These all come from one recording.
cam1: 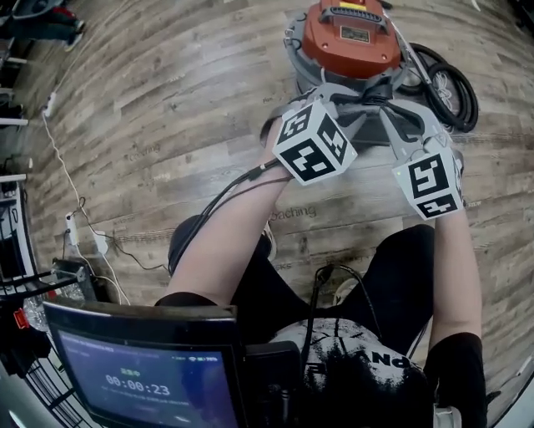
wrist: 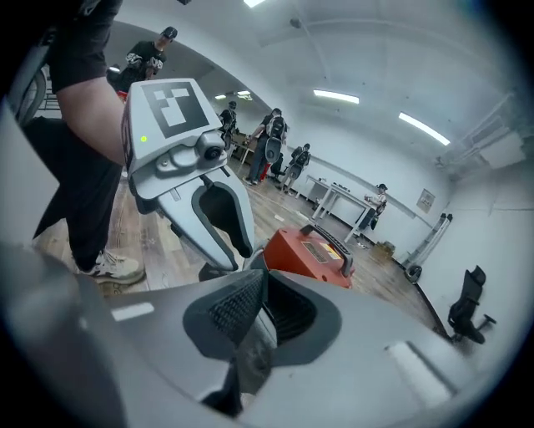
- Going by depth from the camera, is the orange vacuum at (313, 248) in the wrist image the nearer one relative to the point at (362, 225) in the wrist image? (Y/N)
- Y.
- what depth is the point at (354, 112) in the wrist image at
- 2.97 metres.
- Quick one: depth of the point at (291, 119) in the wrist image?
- 4.12 metres.
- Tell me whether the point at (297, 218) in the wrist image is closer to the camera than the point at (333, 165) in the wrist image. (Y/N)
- Y.
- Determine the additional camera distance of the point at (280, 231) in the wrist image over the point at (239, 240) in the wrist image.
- 0.11 metres.
